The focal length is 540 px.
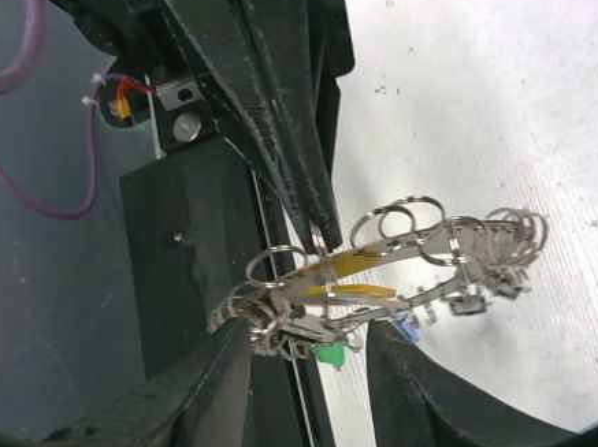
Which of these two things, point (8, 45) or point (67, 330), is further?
point (8, 45)

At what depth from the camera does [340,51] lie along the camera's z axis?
21.3 cm

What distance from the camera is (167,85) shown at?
1.697ft

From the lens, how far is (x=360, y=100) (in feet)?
1.519

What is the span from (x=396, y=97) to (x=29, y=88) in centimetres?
43.1

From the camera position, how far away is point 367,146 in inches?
17.67

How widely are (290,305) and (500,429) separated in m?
0.130

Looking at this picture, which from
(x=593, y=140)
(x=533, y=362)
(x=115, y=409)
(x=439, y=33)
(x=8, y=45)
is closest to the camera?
(x=115, y=409)

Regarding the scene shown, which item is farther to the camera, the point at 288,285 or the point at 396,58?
the point at 396,58

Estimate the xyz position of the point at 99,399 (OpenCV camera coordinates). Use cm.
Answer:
(-18.0, 16.0, 48.1)

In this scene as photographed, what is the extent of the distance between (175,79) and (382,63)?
0.192 metres

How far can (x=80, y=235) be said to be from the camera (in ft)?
1.780

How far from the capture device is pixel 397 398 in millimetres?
90

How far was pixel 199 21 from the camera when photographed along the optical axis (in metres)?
0.159

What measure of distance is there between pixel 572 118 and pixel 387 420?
1.180 ft

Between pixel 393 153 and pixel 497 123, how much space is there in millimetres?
82

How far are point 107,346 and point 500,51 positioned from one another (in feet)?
1.384

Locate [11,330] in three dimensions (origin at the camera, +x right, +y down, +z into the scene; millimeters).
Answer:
(-290, 108, 545)

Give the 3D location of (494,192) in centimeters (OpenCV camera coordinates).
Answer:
(14.5, -2.3, 39.7)

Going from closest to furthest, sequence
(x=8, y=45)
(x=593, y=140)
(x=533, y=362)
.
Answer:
1. (x=533, y=362)
2. (x=593, y=140)
3. (x=8, y=45)

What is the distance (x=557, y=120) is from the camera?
394 mm

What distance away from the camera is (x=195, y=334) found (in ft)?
1.509
